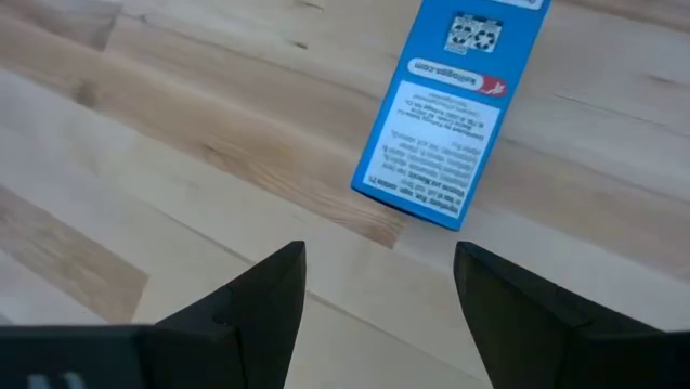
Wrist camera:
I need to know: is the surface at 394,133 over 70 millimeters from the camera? Yes
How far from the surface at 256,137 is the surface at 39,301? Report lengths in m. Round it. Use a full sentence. As the crow flies, the surface at 39,301 to the surface at 256,137 is 0.22 meters.
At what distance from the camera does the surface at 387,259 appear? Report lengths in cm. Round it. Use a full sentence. From where the picture was taken, the surface at 387,259 is about 20 centimeters away.
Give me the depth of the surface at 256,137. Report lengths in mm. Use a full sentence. Along the camera's viewing axis, the surface at 256,137 is 230 millimeters out.
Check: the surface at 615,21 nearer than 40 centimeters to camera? Yes
